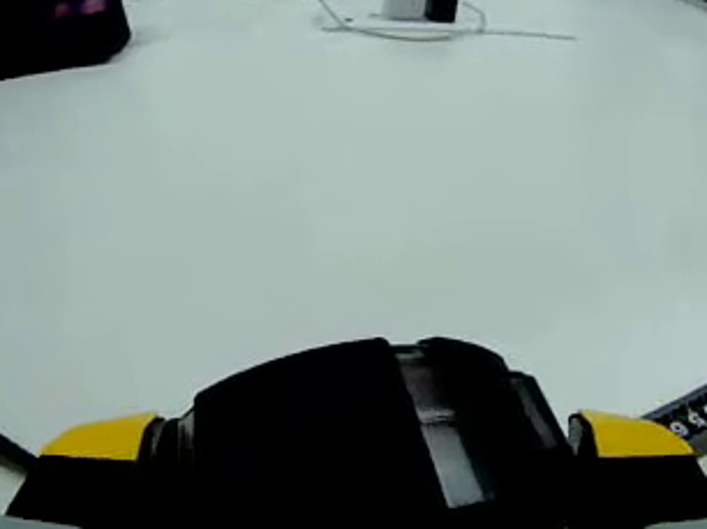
**Question:** What's the range from the camera to the surface at [128, 241]? (Unit: centimeters) Use a full sentence.
**Answer:** The surface at [128, 241] appears at a camera distance of 21.5 centimeters.

**Question:** What's the range from the camera to the surface at [354, 84]? (Unit: centimeters) Use a full sentence.
**Answer:** The surface at [354, 84] appears at a camera distance of 35.1 centimeters.

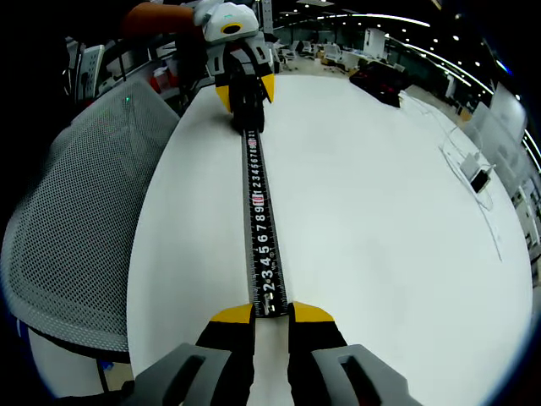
**Question:** What's the range from the camera to the surface at [337, 171]? (Unit: centimeters) Use a full sentence.
**Answer:** The surface at [337, 171] appears at a camera distance of 19.3 centimeters.

**Question:** What's the range from the camera to the surface at [237, 309]? (Unit: centimeters) Use a full sentence.
**Answer:** The surface at [237, 309] appears at a camera distance of 9.0 centimeters.

